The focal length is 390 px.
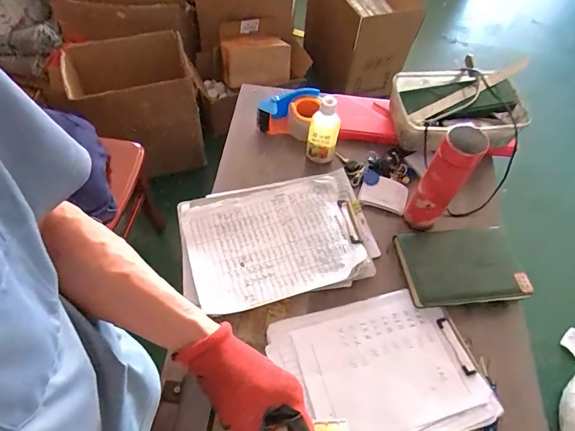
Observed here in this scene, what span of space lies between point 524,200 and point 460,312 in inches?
61.81

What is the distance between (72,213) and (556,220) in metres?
2.10

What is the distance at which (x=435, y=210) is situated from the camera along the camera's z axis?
0.72 metres

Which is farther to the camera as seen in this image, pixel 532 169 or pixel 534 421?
pixel 532 169

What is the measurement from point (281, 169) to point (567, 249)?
63.22 inches

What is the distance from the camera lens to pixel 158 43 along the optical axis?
155.6 centimetres

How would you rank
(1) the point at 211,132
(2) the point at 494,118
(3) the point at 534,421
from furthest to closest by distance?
1. (1) the point at 211,132
2. (2) the point at 494,118
3. (3) the point at 534,421

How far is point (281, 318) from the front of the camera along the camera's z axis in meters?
0.66

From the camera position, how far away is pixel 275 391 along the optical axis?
35.1cm

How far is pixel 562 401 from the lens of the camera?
3.711ft

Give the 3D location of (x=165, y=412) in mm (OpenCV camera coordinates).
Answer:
(-177, 285, 559)

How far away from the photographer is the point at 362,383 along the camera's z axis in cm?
60.6

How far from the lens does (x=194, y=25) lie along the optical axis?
171.6 centimetres

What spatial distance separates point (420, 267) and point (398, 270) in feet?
0.12

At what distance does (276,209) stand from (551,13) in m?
1.93

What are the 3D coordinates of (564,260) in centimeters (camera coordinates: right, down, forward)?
(125.5, 20.4, 181.0)

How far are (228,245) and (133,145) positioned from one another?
60.5 centimetres

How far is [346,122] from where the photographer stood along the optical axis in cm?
83.9

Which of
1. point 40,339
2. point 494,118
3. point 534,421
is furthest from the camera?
point 494,118

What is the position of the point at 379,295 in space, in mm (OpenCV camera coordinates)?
(160, 139, 687)

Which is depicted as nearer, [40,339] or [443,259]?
[40,339]

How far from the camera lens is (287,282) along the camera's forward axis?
25.97 inches

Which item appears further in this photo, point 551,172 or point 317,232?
point 551,172
